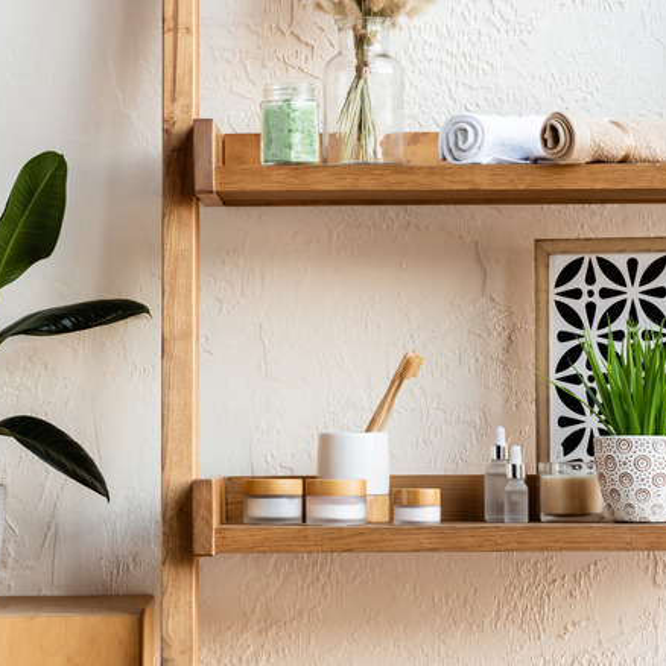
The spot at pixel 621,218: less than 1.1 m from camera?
nope
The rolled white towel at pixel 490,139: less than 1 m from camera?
nope
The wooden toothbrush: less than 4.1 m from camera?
yep
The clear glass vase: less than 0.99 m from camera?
nope
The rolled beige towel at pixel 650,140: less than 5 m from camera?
yep
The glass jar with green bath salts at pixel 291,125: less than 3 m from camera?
yep
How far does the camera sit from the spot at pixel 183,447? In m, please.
about 1.95 m
